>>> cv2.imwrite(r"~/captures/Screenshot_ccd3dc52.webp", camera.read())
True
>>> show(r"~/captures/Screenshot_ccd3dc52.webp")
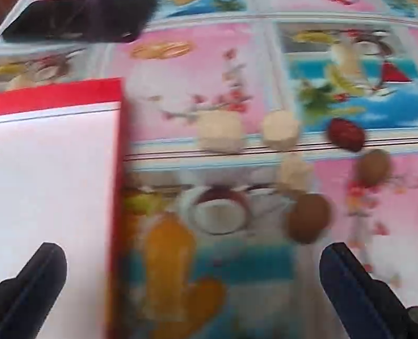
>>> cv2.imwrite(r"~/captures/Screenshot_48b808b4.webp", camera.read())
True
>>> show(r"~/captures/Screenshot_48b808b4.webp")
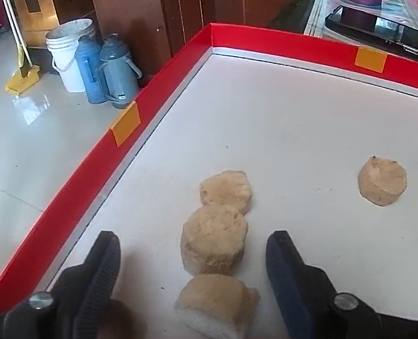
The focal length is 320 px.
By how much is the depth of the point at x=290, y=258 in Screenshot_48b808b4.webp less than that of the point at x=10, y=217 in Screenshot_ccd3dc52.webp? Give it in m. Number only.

0.077

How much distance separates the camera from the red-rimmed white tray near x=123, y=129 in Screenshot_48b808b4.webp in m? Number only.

0.164

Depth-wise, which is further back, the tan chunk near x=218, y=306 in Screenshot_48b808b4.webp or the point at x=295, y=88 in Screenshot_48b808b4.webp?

point at x=295, y=88 in Screenshot_48b808b4.webp

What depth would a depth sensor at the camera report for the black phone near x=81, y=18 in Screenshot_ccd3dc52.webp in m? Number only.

0.281

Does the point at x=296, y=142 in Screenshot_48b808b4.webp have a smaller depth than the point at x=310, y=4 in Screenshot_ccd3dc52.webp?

Yes

